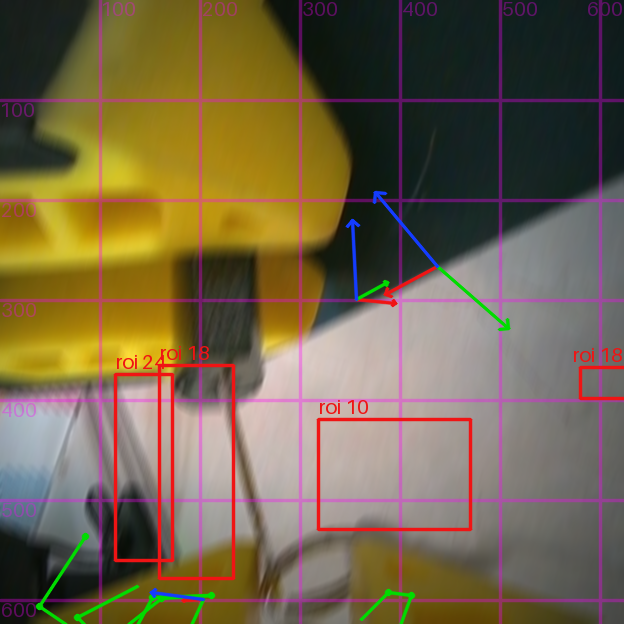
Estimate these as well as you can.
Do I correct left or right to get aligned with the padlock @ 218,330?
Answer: left
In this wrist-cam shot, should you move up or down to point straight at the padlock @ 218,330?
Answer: up
